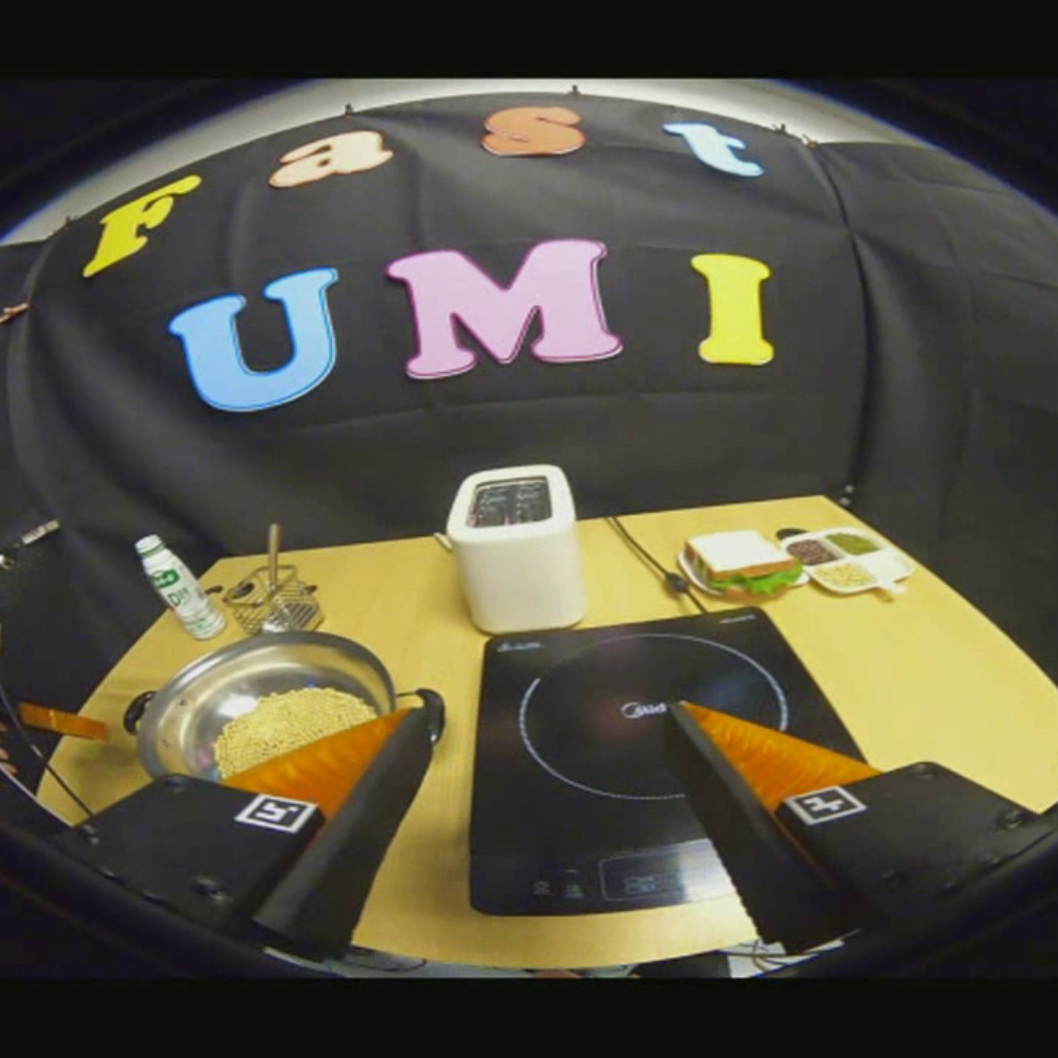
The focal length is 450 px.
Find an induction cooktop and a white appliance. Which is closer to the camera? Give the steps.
Induction cooktop: at (588, 842), depth ≈ 21.9 cm
White appliance: at (510, 516), depth ≈ 43.2 cm
Depths: 21.9 < 43.2
Closer: induction cooktop
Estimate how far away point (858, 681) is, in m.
0.327
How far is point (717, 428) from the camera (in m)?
0.806
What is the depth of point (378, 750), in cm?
11.3
